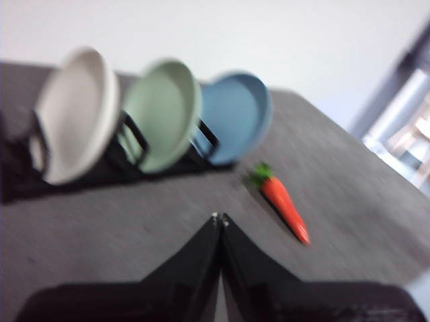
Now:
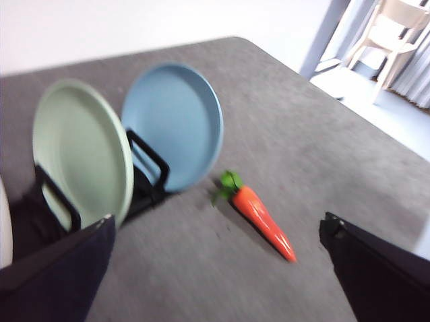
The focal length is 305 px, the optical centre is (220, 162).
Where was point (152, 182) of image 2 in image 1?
[201, 155]
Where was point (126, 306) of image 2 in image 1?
[162, 225]
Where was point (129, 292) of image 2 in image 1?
[167, 217]
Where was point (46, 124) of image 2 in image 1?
[138, 87]
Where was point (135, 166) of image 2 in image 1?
[189, 141]
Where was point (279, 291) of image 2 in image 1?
[289, 260]
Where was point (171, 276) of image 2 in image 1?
[201, 219]
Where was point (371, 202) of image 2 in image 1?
[389, 230]
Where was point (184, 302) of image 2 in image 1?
hidden
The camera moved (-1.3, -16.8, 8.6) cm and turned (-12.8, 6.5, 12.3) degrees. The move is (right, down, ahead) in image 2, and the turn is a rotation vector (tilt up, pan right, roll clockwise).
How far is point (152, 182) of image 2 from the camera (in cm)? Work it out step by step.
Match in image 1: (201, 155)
Lens distortion: small
Without the rotation = (201, 155) rotated by (12.8, -6.5, -12.3) degrees = (156, 93)
Parallax in y = 93 - 182 = -89 px
Pixels from centre = 93 - 162 = -69 px
Depth = (focal length × move down - pixels from centre × move ahead) / parallax = (305 × (-16.8) - (-69) × 8.6) / (-89) = (-5124 - (-593.4)) / (-89) = -4530.6 / (-89) = 50.9 cm
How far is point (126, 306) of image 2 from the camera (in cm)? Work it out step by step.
Match in image 1: (162, 225)
Lens distortion: small
Without the rotation = (162, 225) rotated by (12.8, -6.5, -12.3) degrees = (135, 172)
Parallax in y = 172 - 306 = -134 px
Pixels from centre = 172 - 162 = 10 px
Depth = (focal length × move down - pixels from centre × move ahead) / parallax = (305 × (-16.8) - 10 × 8.6) / (-134) = (-5124 - 86) / (-134) = -5210 / (-134) = 38.9 cm
